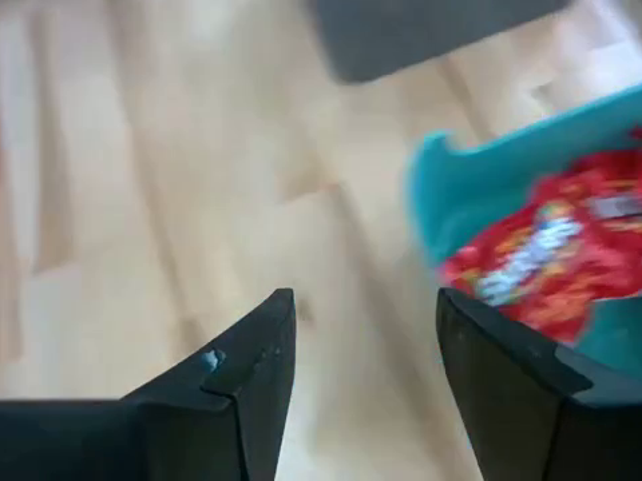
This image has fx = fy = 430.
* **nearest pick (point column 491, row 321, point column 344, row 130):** point column 491, row 321
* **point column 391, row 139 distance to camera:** 27 centimetres
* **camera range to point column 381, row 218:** 25 centimetres
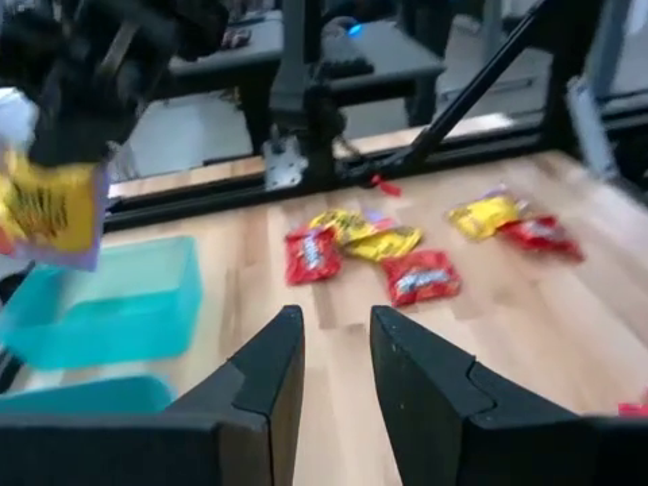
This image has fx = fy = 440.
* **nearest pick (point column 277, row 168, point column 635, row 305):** point column 635, row 305
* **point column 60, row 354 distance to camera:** 41 centimetres
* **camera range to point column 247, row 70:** 88 centimetres
